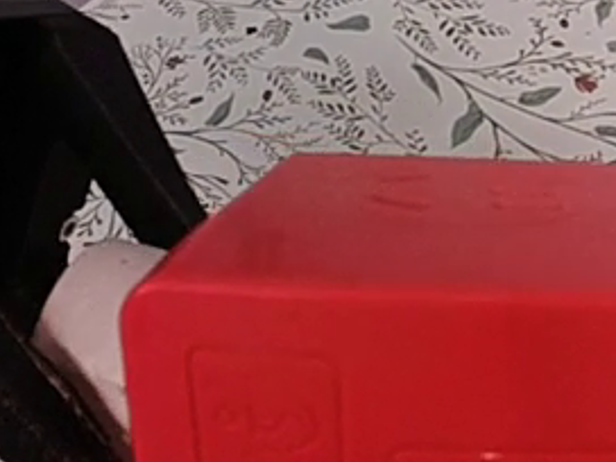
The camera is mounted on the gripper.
Is the gap between the camera and the point at x=501, y=107 smaller than 70 centimeters?
(A) Yes
(B) No
Answer: A
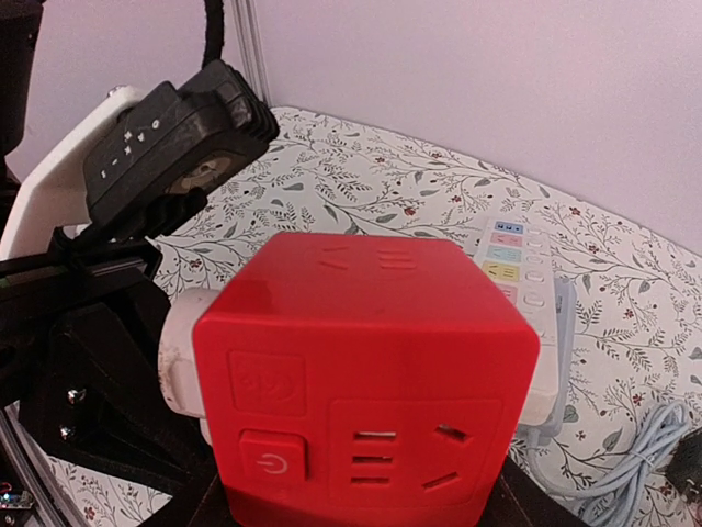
Is the gap between the camera and the point at x=112, y=380 smaller than 12 centimeters?
(A) No
(B) Yes
Answer: B
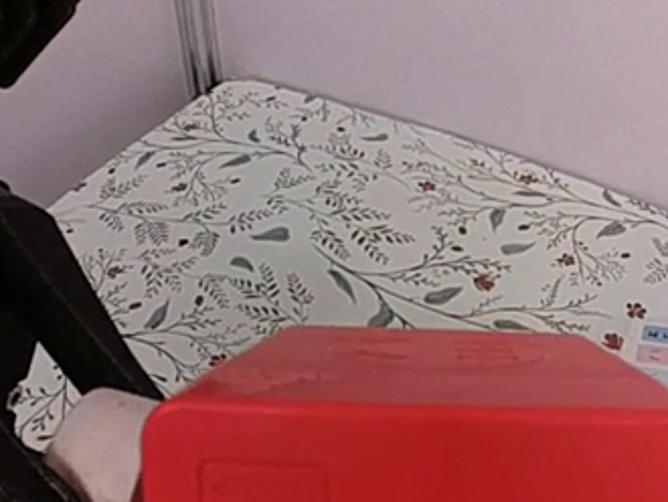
Is the gap between the camera and the point at x=49, y=92 smaller than 90 centimeters?
(A) Yes
(B) No
Answer: A
